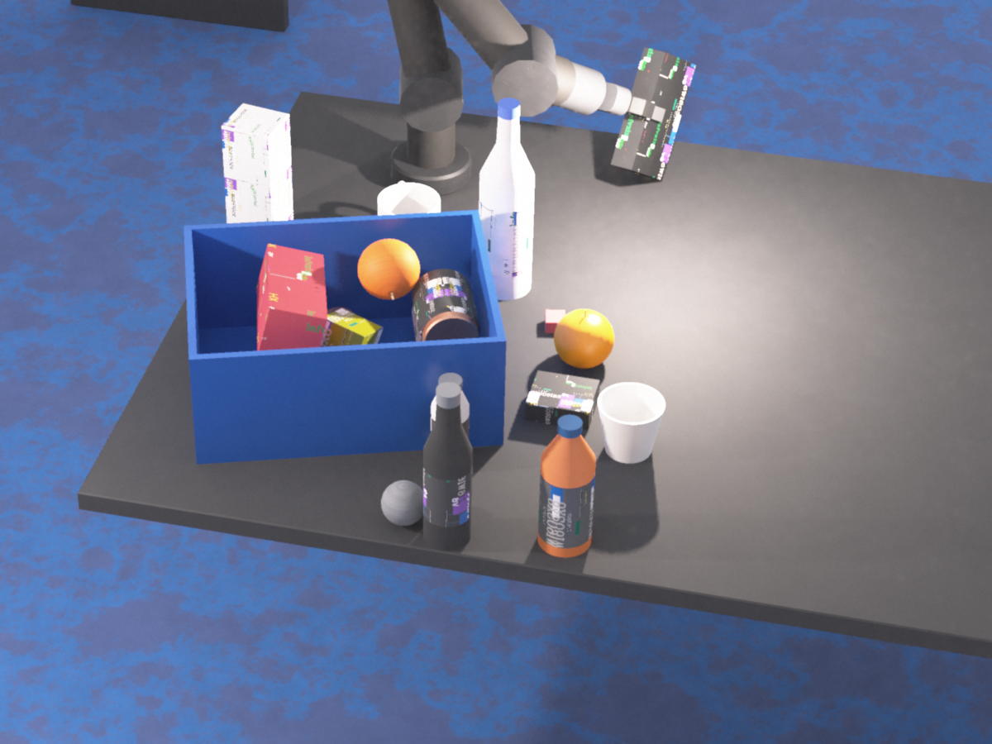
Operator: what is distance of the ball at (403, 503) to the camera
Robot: Roughly 300 centimetres.
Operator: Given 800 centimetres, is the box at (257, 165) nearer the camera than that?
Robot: Yes.
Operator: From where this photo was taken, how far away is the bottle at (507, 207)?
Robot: Roughly 332 centimetres.
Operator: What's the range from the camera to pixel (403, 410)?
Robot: Roughly 311 centimetres.
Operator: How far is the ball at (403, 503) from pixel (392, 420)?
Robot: Roughly 16 centimetres.
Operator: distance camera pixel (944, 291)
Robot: Roughly 346 centimetres.
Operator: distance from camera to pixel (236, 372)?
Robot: Roughly 304 centimetres.
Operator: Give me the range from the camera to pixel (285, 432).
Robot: Roughly 311 centimetres.
